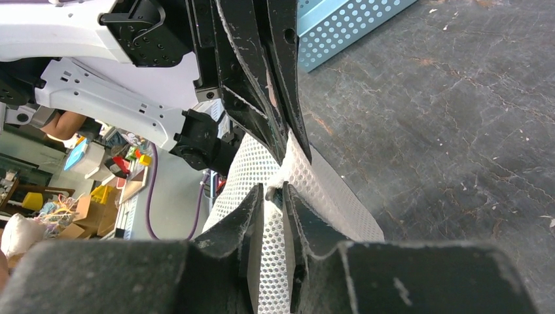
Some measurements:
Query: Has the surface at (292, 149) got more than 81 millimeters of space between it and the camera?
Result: Yes
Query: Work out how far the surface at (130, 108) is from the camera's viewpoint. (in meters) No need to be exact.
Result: Roughly 0.43 meters
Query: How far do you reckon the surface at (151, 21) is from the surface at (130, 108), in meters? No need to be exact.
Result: Roughly 0.21 meters
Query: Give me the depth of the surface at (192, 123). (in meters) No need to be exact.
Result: Roughly 0.49 meters
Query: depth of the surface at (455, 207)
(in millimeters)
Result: Roughly 299 millimeters
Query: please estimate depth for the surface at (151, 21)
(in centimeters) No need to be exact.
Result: Roughly 25 centimeters
